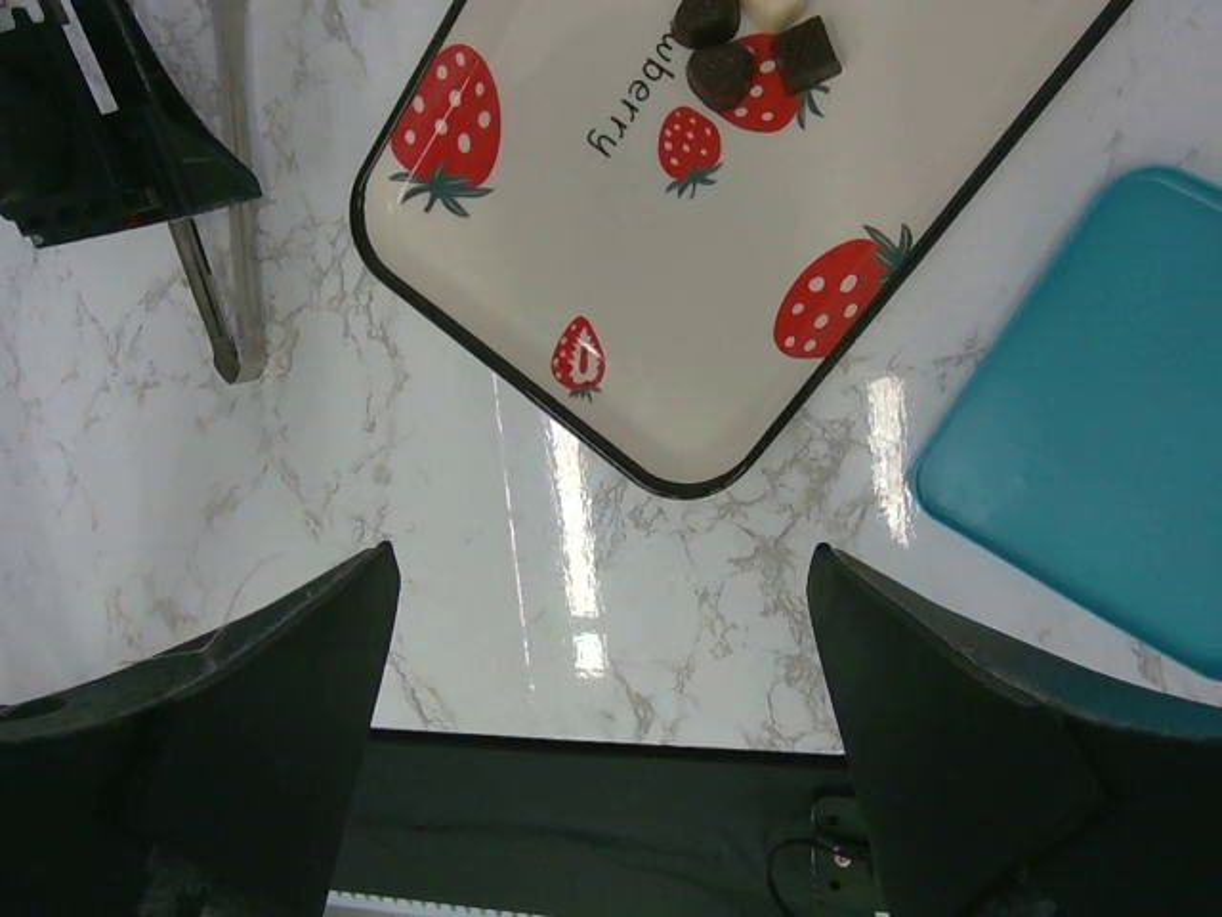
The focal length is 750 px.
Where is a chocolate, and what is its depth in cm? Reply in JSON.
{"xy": [720, 73], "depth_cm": 35.4}
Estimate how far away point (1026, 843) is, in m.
0.07
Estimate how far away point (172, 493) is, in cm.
49.8
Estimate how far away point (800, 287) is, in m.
0.37
